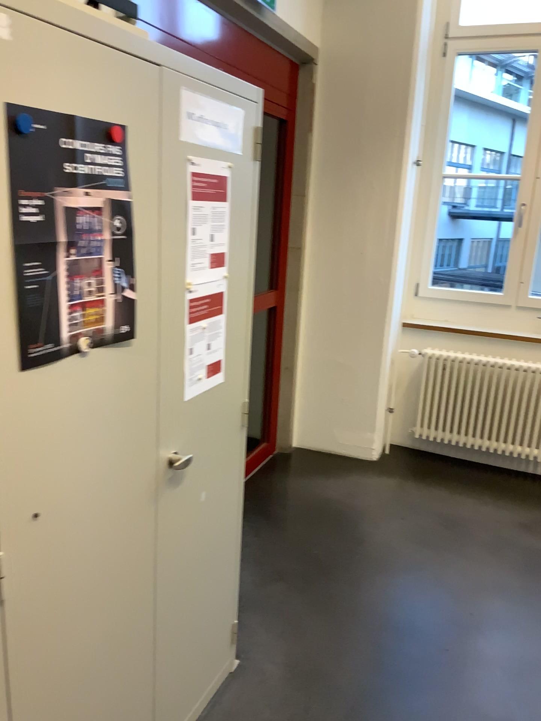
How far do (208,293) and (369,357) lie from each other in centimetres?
237

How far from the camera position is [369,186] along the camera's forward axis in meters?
3.56

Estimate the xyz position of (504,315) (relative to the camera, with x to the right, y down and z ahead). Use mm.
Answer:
(1528, -242, 3902)

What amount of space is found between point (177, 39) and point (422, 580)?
8.08 ft

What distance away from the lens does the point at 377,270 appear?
365 centimetres

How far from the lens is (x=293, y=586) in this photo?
2.58 m

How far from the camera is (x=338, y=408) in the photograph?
3.93 metres

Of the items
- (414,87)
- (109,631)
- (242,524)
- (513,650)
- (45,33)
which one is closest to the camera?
(45,33)

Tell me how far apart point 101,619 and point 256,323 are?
8.39 ft

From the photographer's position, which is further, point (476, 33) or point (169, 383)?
point (476, 33)

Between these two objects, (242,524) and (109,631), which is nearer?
(109,631)

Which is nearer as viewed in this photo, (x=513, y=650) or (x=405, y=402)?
(x=513, y=650)

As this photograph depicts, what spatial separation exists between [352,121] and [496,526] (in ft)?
7.91

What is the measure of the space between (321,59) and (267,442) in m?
2.33

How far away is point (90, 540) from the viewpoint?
4.06 feet

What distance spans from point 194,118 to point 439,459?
3.23 m

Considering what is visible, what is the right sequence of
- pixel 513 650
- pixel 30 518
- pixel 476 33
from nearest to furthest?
pixel 30 518 → pixel 513 650 → pixel 476 33

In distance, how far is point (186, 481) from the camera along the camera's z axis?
5.22 ft

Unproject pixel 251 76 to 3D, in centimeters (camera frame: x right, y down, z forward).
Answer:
(-9, -130, 283)

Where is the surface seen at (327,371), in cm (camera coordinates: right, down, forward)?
(37, 12, 390)

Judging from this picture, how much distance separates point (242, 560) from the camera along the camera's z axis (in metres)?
2.73

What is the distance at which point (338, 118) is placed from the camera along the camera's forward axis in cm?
352

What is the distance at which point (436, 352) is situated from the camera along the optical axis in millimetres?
3877
